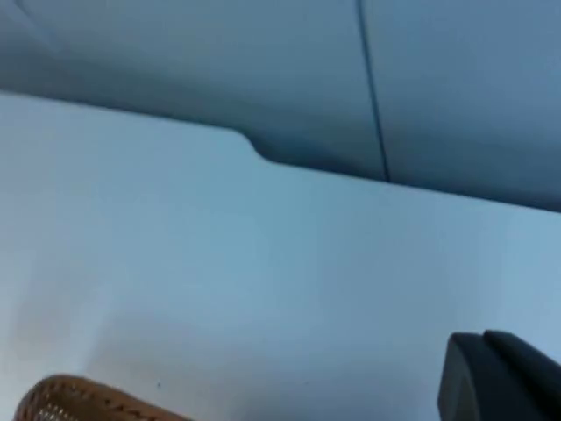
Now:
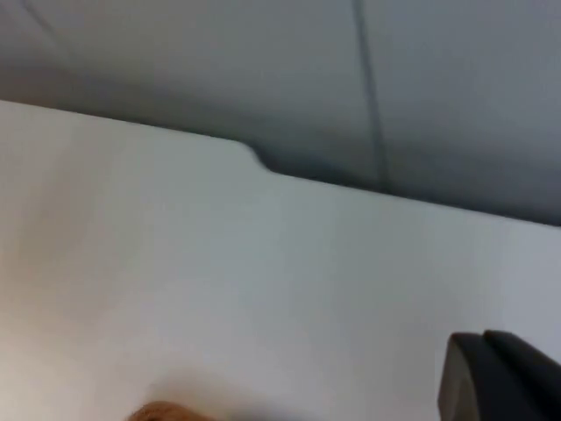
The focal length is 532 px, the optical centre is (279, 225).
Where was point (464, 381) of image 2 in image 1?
on the gripper
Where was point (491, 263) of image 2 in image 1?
[498, 255]
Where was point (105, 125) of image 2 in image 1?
[96, 114]
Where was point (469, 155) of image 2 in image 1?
[475, 143]
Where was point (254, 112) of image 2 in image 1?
[251, 99]
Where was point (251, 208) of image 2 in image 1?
[248, 199]
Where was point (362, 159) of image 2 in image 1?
[363, 147]
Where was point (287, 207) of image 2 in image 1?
[286, 198]
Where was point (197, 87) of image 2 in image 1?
[191, 73]
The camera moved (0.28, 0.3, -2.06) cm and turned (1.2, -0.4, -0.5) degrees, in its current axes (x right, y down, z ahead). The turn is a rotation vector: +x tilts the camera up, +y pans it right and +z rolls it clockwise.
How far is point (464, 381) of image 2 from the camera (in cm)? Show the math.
In image 1: it moves with the camera, so can't triangulate
Depth by eye ≈ 10.4 cm
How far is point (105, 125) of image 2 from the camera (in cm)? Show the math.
In image 1: (96, 114)
Lens distortion: small
Without the rotation = (96, 114) rotated by (-1.2, 0.4, 0.5) degrees = (102, 124)
Parallax in x = 102 - 105 = -3 px, too small to triangulate
Depth by eye ≈ 67.8 cm
